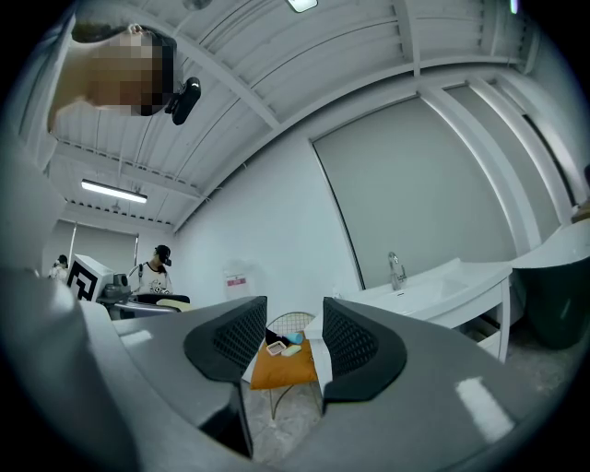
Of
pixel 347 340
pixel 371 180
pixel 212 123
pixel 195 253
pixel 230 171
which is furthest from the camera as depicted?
pixel 195 253

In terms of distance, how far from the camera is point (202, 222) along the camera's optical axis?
234.8cm

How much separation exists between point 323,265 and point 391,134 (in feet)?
4.803

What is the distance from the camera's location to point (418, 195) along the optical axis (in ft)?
2.973

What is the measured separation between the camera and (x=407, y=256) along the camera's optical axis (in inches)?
35.52

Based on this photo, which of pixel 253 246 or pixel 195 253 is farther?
pixel 195 253

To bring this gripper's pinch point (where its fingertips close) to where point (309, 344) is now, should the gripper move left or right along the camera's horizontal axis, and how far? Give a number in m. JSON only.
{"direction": "right", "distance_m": 0.099}

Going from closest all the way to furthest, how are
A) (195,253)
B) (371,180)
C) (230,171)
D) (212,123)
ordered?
(371,180) → (212,123) → (230,171) → (195,253)

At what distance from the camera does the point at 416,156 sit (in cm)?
93.0

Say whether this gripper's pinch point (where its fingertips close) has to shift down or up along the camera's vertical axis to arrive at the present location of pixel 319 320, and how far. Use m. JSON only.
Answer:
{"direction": "down", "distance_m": 0.415}

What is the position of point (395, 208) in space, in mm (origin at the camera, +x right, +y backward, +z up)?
(828, -995, 198)

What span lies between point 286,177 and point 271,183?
0.669 ft

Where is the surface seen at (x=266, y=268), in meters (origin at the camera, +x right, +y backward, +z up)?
(-0.296, -1.390, -0.371)

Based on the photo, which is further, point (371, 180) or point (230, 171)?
point (230, 171)

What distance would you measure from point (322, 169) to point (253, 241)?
42.56 inches

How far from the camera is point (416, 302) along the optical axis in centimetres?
58.1

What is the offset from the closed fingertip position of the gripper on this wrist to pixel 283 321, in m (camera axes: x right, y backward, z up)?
(-0.104, -1.038, -0.758)

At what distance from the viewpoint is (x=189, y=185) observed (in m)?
2.060

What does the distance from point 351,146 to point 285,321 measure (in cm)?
184.5

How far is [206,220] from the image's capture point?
225.4cm

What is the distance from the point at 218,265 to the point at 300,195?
1.535 metres

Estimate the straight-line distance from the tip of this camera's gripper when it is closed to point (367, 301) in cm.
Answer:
94.0

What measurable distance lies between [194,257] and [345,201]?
9.186ft

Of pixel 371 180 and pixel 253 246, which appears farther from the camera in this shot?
pixel 253 246

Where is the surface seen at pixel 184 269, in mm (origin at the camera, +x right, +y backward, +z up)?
(-2538, -2640, -847)

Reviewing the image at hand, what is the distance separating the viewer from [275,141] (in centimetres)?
163.9

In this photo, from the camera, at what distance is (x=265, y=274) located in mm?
1390
